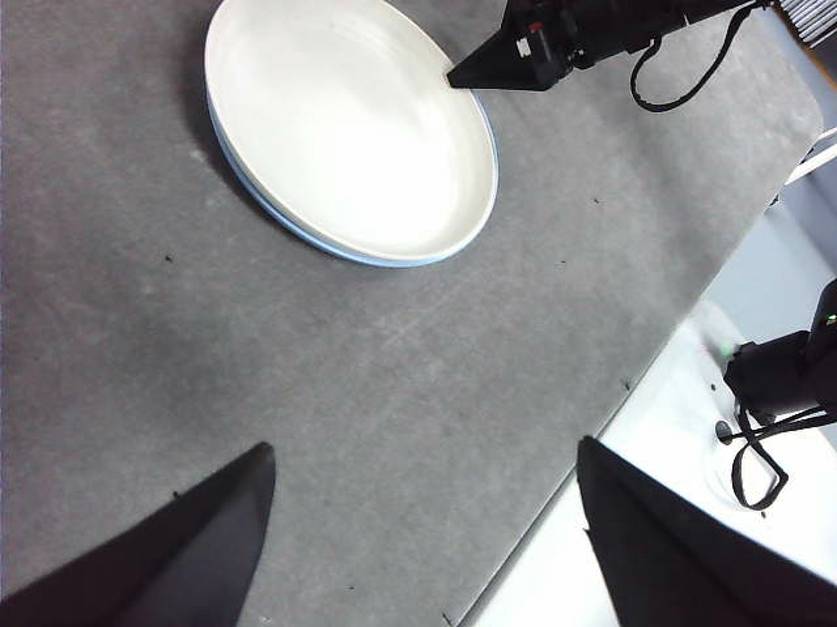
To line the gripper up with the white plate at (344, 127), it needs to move 57 millimetres to the left.
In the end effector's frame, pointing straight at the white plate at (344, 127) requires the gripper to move up.
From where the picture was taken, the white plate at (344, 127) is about 399 millimetres away.
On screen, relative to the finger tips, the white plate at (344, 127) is higher.
